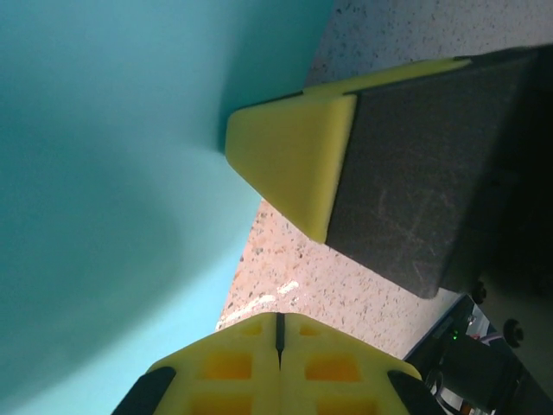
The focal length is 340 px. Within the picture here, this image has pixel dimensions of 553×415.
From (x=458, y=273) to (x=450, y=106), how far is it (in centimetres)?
4.1

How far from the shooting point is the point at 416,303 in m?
0.295

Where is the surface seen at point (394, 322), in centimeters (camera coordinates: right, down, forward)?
(9.4, 9.2, 26.8)

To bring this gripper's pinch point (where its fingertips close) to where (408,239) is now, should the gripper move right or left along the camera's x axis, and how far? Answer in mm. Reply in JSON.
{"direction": "right", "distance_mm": 29}

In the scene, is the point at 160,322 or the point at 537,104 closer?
the point at 537,104

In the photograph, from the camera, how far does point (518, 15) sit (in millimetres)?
263

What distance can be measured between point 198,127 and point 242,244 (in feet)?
0.153

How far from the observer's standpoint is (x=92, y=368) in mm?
97

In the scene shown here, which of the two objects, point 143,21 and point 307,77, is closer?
point 143,21

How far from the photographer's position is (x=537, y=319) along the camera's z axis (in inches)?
2.97

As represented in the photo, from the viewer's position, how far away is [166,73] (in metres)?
0.087

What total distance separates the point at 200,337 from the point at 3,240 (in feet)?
0.237

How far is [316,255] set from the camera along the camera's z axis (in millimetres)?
162

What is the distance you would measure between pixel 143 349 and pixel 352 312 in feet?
0.445

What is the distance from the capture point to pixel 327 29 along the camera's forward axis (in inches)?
4.86

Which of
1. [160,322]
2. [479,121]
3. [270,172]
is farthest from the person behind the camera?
[160,322]

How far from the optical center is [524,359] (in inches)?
3.06

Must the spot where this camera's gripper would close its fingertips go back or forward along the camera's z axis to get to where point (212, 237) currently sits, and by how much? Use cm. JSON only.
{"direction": "forward", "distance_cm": 2.1}

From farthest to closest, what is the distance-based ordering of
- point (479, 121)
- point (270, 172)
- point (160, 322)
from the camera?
1. point (160, 322)
2. point (270, 172)
3. point (479, 121)

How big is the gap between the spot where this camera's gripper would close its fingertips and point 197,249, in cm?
3.9

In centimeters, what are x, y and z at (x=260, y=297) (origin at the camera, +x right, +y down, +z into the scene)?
(-0.7, 3.8, 14.2)

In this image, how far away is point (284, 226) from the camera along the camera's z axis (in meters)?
0.139

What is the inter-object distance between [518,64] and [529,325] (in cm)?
5.8

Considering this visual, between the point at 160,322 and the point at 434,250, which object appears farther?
the point at 160,322

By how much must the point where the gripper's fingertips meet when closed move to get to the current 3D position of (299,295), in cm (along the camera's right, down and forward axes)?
(1.0, 0.8, 6.8)

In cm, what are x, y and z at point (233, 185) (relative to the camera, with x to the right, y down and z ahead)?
(-1.4, -0.7, 11.4)

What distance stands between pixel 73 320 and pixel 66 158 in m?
0.043
